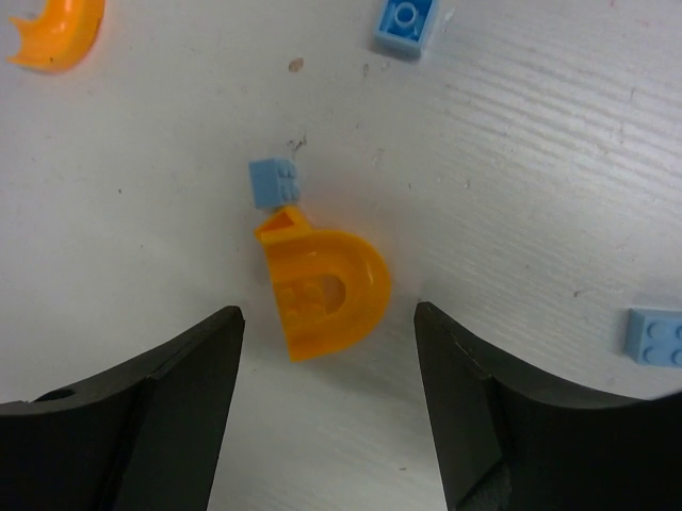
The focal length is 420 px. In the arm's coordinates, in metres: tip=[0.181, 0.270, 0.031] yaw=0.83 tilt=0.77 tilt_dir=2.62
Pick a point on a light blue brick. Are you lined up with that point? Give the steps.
Light blue brick: pixel (654, 330)
Going straight down, the gripper lands at: (328, 312)
Gap right in the picture ≈ 0.103 m
Gap up in the picture ≈ -0.002 m
Picture right, in the arm's axes = (cos(yaw), sin(yaw)) = (cos(0.83), sin(0.83)) = (0.675, 0.738)
Picture up, in the arm's axes = (-sin(yaw), cos(yaw)) = (-0.738, 0.675)
Move = gap right × picture right + gap up × picture up = 0.103 × (0.675, 0.738) + (-0.002) × (-0.738, 0.675) = (0.071, 0.075) m
Goal = tip + move = (0.181, 0.270) + (0.071, 0.075) = (0.252, 0.345) m
Distance to move = √(0.071² + 0.075²) = 0.103 m
Lined up (within 0.02 m)? 0.103 ≥ 0.02, so no
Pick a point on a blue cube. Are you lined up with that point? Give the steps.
Blue cube: pixel (273, 175)
Going straight down, the gripper lands at: (328, 312)
Gap right in the picture ≈ -0.016 m
Gap up in the picture ≈ 0.048 m
Picture right, in the arm's axes = (cos(yaw), sin(yaw)) = (cos(0.83), sin(0.83)) = (0.675, 0.738)
Picture up, in the arm's axes = (-sin(yaw), cos(yaw)) = (-0.738, 0.675)
Move = gap right × picture right + gap up × picture up = -0.016 × (0.675, 0.738) + 0.048 × (-0.738, 0.675) = (-0.046, 0.021) m
Goal = tip + move = (0.181, 0.270) + (-0.046, 0.021) = (0.135, 0.291) m
Distance to move = √((-0.046)² + 0.021²) = 0.051 m
Lined up (within 0.02 m)? 0.051 ≥ 0.02, so no
